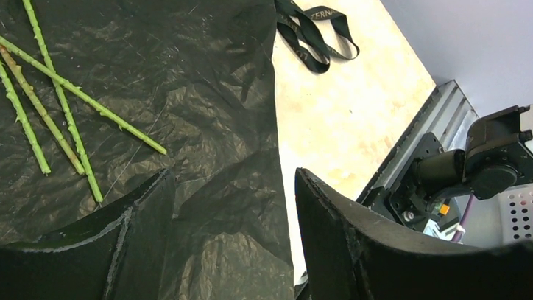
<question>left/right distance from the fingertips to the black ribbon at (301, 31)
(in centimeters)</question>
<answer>9.3 right</answer>
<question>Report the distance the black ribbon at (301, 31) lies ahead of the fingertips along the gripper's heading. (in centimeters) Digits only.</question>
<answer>31.2</answer>
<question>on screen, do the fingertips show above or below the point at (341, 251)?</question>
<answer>above</answer>
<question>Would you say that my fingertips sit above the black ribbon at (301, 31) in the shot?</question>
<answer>no</answer>
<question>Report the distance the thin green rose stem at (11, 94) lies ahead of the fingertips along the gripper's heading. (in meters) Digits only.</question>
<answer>0.092</answer>
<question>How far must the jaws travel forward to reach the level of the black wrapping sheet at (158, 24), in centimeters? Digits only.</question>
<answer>21.1</answer>
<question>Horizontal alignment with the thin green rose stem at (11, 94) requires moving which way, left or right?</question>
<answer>left</answer>
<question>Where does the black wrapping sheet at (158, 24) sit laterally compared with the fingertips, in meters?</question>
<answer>0.077 left</answer>
